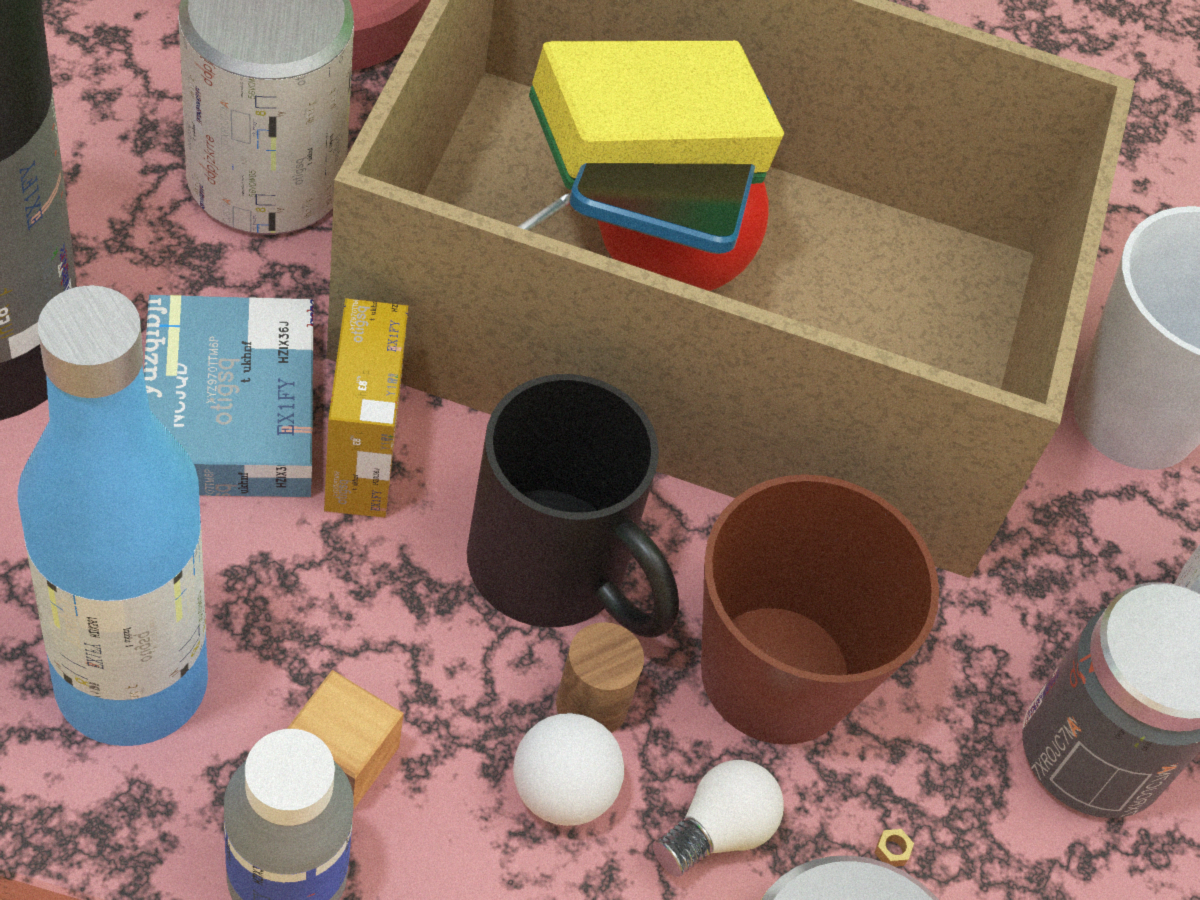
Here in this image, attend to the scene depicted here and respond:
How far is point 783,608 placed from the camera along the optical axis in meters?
0.845

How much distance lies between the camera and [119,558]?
661mm

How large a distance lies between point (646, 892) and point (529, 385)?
0.665 ft

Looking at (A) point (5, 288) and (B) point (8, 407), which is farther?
(B) point (8, 407)

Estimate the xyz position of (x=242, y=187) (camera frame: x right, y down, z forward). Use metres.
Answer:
(-0.160, -0.117, 0.893)

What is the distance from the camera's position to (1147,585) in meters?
0.769

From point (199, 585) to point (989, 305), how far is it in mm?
424

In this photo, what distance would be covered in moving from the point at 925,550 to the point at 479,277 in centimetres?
21.0

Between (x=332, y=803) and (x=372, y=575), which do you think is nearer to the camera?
(x=332, y=803)

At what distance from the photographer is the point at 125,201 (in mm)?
923

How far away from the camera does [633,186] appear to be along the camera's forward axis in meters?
0.821

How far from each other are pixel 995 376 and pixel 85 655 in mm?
442

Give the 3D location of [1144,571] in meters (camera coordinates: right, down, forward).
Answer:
(0.242, 0.054, 0.888)

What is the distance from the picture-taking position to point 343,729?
2.479 feet

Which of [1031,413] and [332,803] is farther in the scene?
[1031,413]

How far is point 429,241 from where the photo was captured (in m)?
0.803

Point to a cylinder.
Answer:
(601,674)

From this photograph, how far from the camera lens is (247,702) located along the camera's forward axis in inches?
31.19

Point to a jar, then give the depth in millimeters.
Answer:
[1121, 704], 750 millimeters
